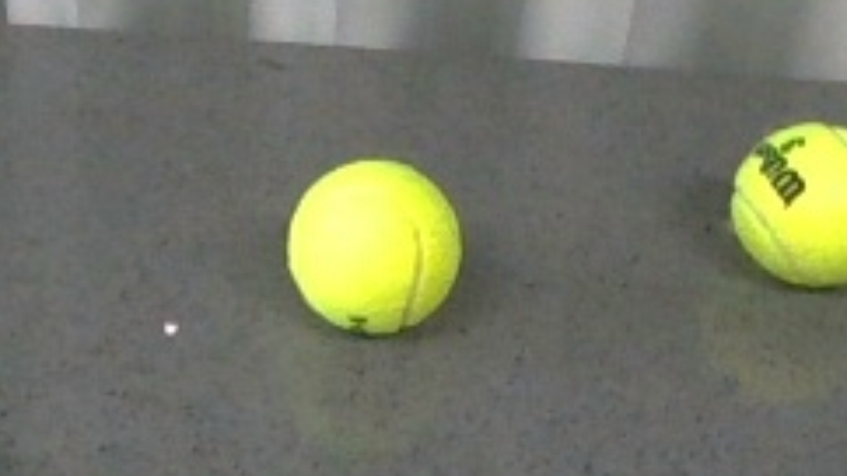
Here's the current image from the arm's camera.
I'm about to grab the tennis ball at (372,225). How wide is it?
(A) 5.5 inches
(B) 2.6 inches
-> (B)
